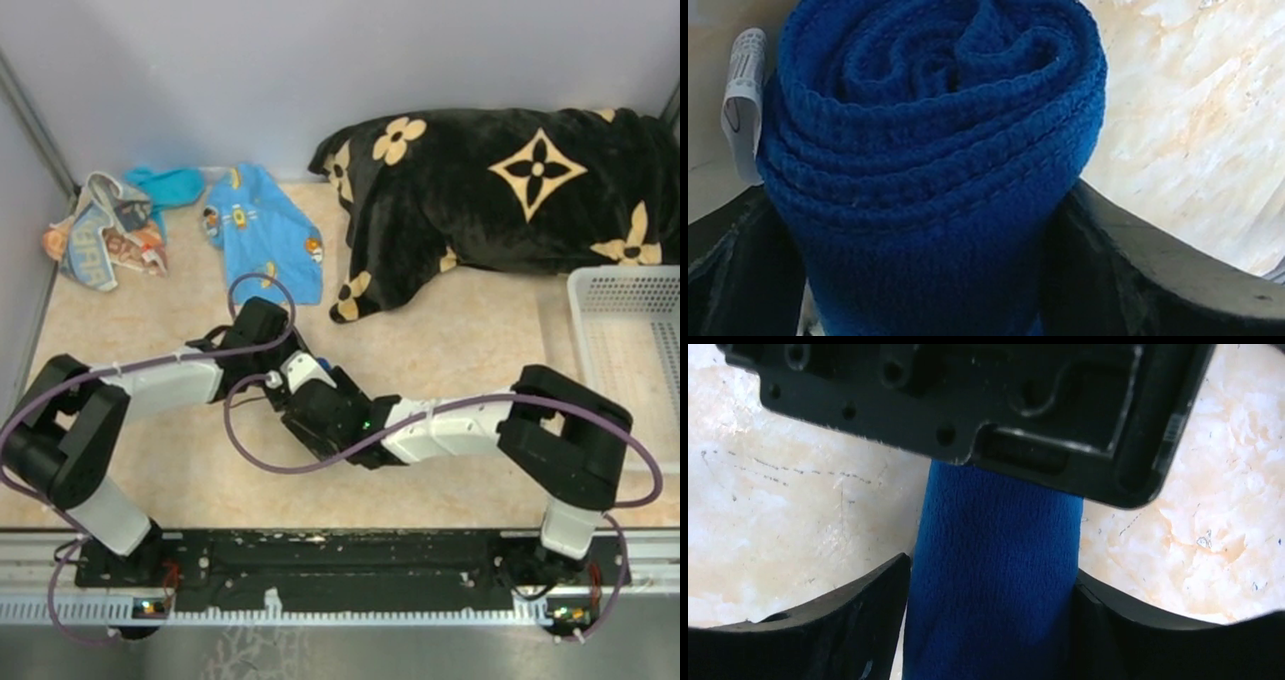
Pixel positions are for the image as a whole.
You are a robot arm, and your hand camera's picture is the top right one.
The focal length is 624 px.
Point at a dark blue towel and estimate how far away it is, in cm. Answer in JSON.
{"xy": [929, 159], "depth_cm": 10.3}
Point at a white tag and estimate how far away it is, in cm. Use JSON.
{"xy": [745, 89], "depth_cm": 11.0}
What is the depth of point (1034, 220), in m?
0.111
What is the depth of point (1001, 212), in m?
0.105
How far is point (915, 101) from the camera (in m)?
0.114
